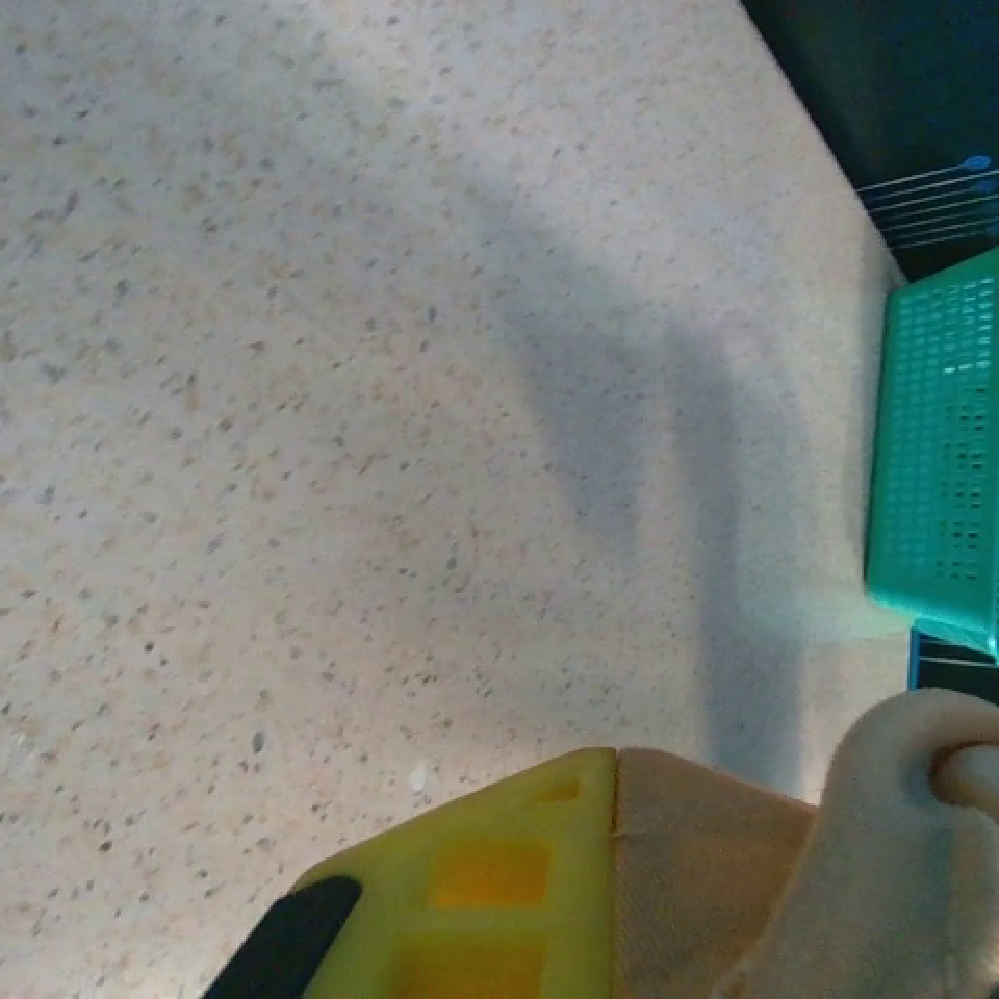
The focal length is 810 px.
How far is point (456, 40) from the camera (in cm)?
27.7
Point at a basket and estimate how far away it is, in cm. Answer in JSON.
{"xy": [958, 473], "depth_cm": 62.5}
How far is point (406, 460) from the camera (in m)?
0.259
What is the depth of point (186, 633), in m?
0.200
